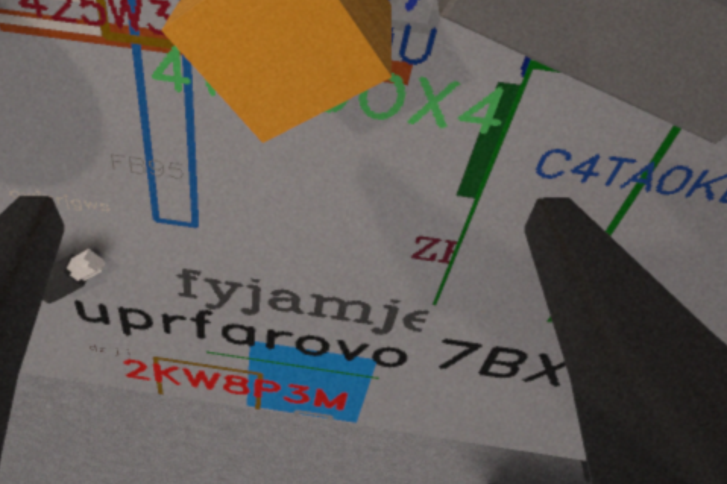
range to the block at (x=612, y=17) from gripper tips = 0.12 meters
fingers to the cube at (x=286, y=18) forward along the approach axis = 0.06 meters
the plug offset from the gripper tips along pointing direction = 0.09 meters
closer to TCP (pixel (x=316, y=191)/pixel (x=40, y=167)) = pixel (x=316, y=191)
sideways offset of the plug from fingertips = left 0.11 meters
